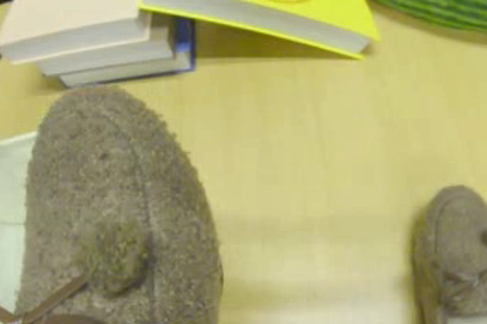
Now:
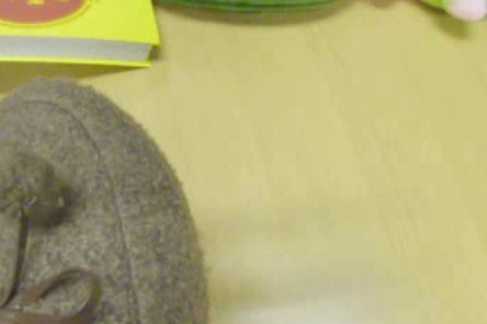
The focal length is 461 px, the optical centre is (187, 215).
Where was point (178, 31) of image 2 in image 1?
[387, 31]
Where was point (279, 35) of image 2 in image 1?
[474, 53]
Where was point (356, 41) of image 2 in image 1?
out of view
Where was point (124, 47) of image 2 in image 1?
[346, 36]
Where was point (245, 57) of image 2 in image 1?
[448, 67]
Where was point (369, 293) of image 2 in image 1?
out of view
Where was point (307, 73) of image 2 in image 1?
out of view
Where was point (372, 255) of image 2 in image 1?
out of view
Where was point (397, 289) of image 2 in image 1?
out of view
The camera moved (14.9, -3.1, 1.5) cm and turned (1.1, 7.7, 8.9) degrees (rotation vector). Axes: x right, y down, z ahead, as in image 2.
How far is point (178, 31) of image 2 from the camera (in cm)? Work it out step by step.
Same point in image 1: (387, 31)
Lens distortion: too large to triangulate
Estimated depth ≈ 52.6 cm
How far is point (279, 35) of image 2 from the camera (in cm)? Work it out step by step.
Same point in image 1: (474, 53)
Lens distortion: too large to triangulate
Estimated depth ≈ 50.2 cm
